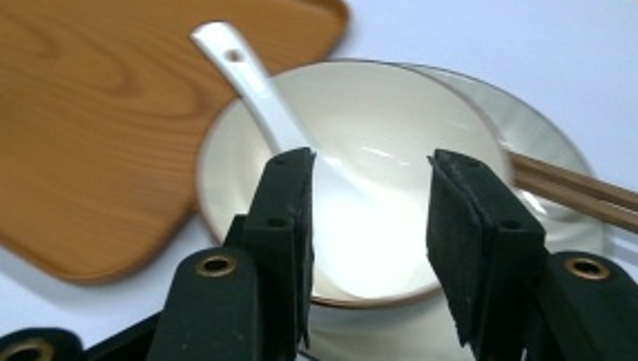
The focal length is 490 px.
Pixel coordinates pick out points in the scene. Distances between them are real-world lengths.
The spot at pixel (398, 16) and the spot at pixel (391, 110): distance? 17.2 centimetres
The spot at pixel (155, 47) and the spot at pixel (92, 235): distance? 14.9 centimetres
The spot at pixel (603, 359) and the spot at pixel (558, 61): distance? 32.7 centimetres
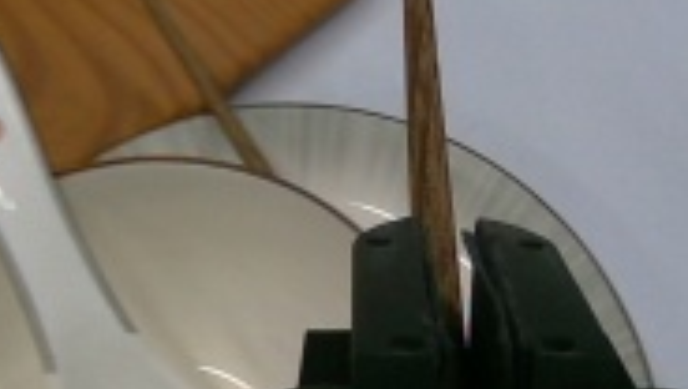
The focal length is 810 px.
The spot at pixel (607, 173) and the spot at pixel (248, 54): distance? 12.7 centimetres
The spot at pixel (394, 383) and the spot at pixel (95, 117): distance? 20.5 centimetres
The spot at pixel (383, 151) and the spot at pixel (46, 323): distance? 11.0 centimetres
